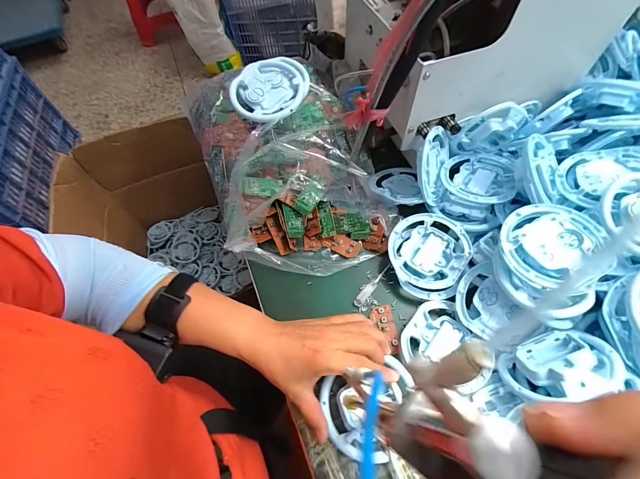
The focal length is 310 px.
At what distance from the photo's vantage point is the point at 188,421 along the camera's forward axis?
26.5 cm

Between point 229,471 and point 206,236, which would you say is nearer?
point 229,471

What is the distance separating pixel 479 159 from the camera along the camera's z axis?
46.4 cm

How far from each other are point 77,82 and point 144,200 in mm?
915

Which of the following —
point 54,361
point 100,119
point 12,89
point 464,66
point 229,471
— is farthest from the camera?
point 100,119

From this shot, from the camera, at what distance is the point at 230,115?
460 mm

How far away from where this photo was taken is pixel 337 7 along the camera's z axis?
523 millimetres

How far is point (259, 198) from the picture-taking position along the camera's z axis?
43.4cm

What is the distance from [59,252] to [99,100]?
1.926 meters

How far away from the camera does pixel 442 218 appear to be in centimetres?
44.1

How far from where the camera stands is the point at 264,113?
0.430m

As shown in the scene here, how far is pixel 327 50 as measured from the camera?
577mm

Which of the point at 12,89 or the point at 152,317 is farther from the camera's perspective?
the point at 12,89

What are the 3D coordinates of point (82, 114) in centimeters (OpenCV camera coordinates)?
(-130.5, -68.7, 171.6)

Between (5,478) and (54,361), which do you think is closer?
(5,478)

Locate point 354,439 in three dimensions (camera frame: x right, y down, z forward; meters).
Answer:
(0.035, 0.200, 0.313)

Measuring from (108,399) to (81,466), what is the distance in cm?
3.5

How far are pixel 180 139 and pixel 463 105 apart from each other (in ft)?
3.107

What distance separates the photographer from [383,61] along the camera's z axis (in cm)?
25.5

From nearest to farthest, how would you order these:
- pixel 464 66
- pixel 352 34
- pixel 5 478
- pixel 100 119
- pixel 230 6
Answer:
pixel 5 478
pixel 464 66
pixel 352 34
pixel 230 6
pixel 100 119

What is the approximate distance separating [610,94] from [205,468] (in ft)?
2.145

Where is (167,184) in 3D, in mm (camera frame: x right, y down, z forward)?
(-753, -270, 1543)

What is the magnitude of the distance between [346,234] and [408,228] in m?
0.089
